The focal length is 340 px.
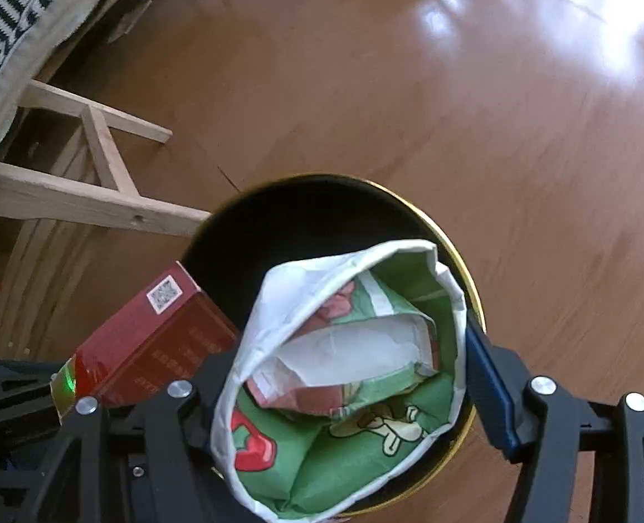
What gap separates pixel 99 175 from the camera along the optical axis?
413 mm

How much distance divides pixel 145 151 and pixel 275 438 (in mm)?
878

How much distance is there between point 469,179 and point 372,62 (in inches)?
12.42

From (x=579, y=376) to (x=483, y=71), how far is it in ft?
1.772

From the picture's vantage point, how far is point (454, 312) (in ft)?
0.313

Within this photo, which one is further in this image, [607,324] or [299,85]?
[299,85]

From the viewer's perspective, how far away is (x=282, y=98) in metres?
0.638

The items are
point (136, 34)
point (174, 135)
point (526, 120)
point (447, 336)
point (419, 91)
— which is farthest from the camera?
point (136, 34)

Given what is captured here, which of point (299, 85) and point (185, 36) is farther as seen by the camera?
point (185, 36)

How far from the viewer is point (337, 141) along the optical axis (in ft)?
1.861

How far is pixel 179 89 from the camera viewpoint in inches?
30.90

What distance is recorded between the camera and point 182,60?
32.53 inches

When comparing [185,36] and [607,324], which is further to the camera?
[185,36]

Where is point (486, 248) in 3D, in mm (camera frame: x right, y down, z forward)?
(234, -16, 448)

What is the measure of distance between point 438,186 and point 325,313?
456 mm

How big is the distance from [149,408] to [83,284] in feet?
3.026

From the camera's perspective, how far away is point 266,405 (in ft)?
0.271

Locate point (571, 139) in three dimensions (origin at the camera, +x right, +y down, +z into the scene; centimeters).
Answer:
(40.5, -19.6, 42.5)

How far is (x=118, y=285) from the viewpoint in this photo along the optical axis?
2.307ft

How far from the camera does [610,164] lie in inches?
15.44

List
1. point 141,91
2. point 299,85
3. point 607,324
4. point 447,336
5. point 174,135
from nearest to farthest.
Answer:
point 447,336 → point 607,324 → point 299,85 → point 174,135 → point 141,91

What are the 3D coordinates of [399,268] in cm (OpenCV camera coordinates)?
(2.3, 0.2, 9.9)

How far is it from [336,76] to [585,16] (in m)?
0.602
